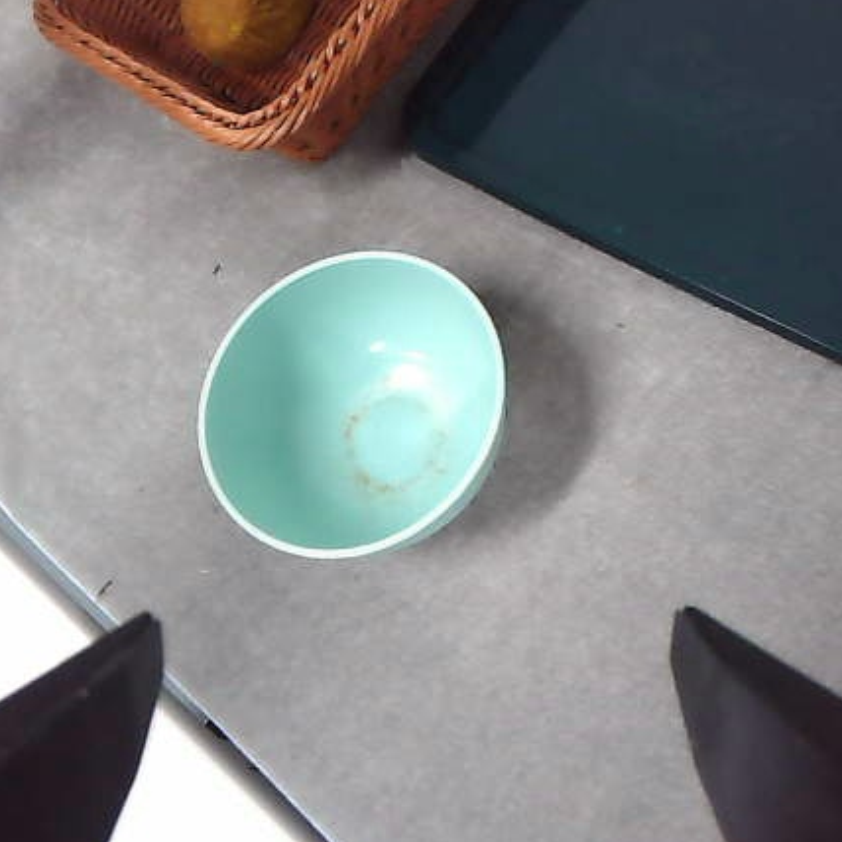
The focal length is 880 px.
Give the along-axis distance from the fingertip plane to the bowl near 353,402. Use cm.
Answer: 25.3 centimeters from the fingertips.
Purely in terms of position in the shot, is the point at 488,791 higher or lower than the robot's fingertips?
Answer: The point at 488,791 is lower in the shot.
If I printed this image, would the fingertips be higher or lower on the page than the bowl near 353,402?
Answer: In the image, the fingertips appear lower than the bowl near 353,402.
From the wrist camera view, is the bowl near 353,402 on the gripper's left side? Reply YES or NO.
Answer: YES
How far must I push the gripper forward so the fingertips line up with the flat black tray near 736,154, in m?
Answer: About 0.275 meters along the axis.
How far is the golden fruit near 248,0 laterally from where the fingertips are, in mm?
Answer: Around 80 millimeters left.
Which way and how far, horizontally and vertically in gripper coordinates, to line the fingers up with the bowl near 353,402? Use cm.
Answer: In the end effector's frame, pointing the fingers straight at the bowl near 353,402 calls for a shift of 2.8 centimeters left and 5.5 centimeters down.
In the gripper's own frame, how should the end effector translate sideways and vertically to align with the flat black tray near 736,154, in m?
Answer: The gripper should go 0.130 meters right and 0.044 meters up.
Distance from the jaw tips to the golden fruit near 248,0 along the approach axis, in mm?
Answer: Close to 366 millimeters.
